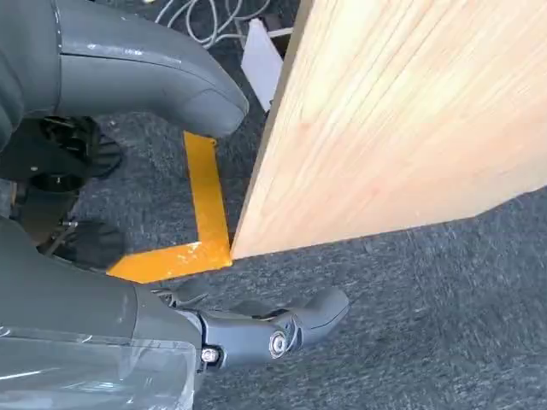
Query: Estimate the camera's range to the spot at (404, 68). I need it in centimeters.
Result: 28
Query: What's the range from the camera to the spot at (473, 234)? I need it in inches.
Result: 36
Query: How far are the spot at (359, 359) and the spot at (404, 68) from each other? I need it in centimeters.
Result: 64
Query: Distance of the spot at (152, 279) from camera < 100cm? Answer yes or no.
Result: yes
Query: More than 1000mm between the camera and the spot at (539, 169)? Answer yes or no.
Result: no
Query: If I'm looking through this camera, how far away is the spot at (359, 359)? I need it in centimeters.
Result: 77
